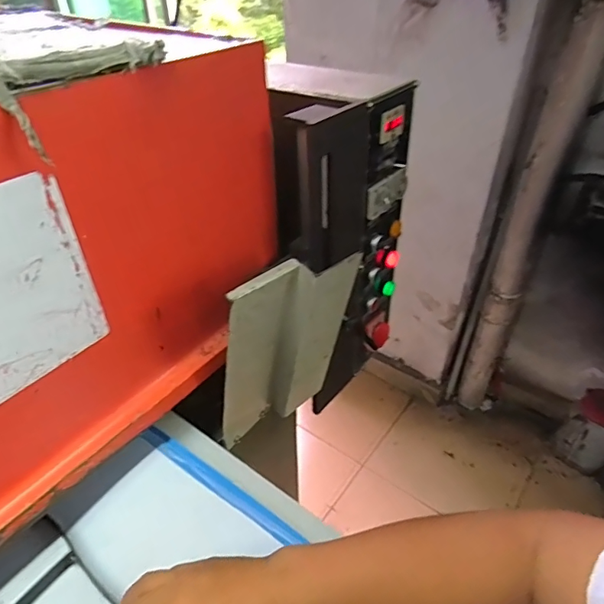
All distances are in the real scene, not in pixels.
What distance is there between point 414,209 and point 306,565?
134.2 centimetres

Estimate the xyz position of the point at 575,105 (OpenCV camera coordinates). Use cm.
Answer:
(62.3, -44.9, 106.6)

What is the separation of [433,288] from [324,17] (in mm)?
935

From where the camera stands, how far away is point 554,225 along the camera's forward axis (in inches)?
59.16

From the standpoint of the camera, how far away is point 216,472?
1.753 ft

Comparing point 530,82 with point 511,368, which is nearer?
point 530,82

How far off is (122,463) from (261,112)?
426mm

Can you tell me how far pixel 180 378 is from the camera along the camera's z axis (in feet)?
1.819

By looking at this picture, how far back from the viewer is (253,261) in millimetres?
600

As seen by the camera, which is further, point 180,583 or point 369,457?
point 369,457

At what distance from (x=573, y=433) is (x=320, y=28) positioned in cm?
157.8

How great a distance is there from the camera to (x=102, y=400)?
1.623ft

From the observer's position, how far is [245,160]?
0.533 metres

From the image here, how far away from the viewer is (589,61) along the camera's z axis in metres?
0.999

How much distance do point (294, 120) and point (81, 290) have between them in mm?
295

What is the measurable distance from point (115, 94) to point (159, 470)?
395 mm

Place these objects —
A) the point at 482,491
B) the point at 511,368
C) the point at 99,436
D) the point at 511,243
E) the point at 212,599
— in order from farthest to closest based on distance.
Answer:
the point at 511,368 → the point at 482,491 → the point at 511,243 → the point at 99,436 → the point at 212,599

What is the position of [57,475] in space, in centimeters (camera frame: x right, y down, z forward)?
(-23.4, 16.6, 44.9)

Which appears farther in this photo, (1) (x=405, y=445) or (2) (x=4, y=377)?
(1) (x=405, y=445)

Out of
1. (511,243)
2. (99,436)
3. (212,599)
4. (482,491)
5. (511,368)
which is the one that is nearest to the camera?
(212,599)

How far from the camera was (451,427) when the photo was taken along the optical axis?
185.7 cm

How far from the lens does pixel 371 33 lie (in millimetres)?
1280

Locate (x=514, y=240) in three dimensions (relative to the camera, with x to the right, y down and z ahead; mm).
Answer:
(654, -189, 1437)
